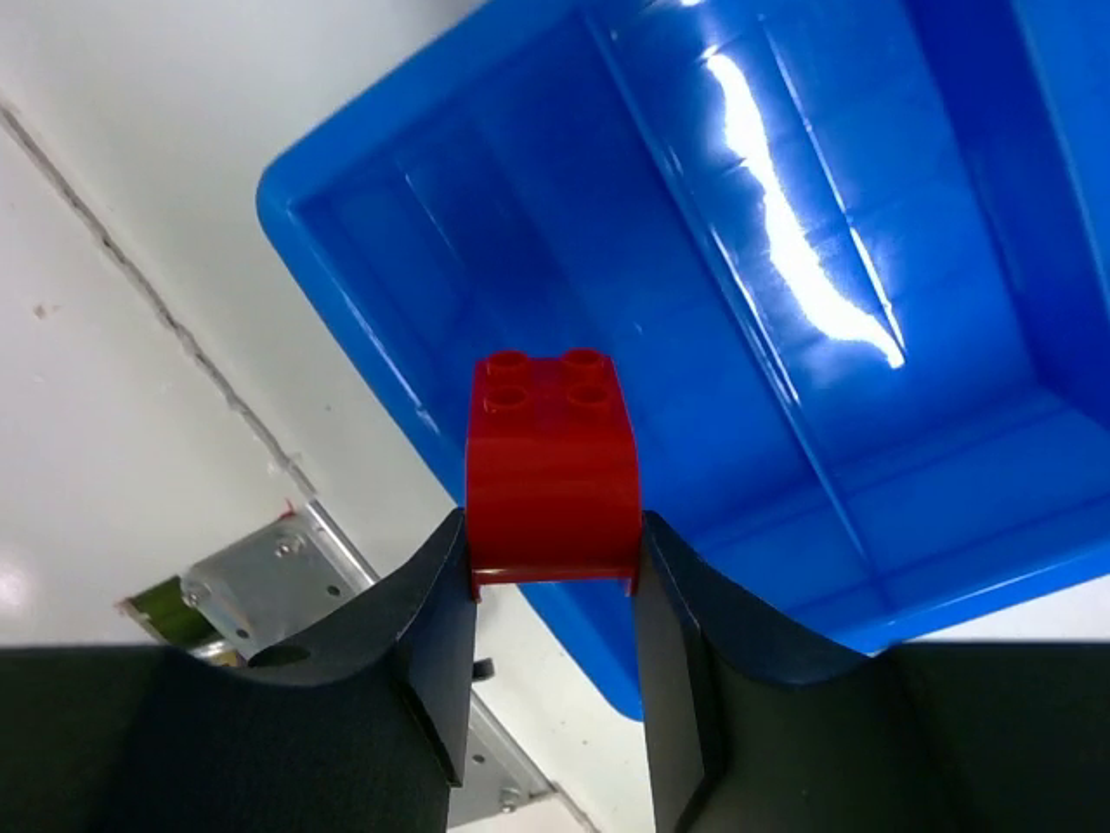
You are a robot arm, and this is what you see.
<question>How wide does the red lego measure? Tell me briefly.</question>
<answer>For the red lego, the width is 3.2 cm.</answer>
<question>Between the red lego and the blue tray, which is at greater depth? Answer in a sentence.</question>
<answer>Of the two, the red lego and the blue tray, the farther is the blue tray.</answer>
<question>How far would I have to move to get from the blue tray at column 822, row 216 to the red lego at column 552, row 478 in a straight line? Answer in a sentence.</question>
<answer>The estimated distance from the red lego at column 552, row 478 to the blue tray at column 822, row 216 is 15.3 cm.</answer>
